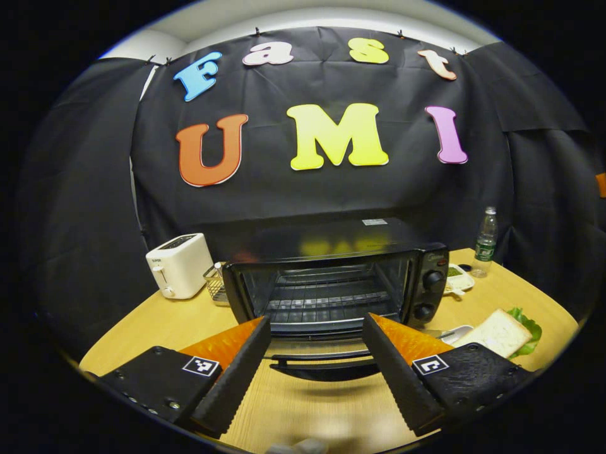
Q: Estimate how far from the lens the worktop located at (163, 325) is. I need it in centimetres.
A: I'd say 33.5 cm.
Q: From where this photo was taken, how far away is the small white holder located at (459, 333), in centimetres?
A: That's 20.4 cm.
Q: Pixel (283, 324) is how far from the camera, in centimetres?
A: It's 31.3 cm away.
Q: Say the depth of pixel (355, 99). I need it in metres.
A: It's about 0.596 m away.
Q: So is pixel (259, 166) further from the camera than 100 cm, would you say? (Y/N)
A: N.
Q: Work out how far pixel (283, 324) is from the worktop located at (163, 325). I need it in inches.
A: It's about 12.1 in.
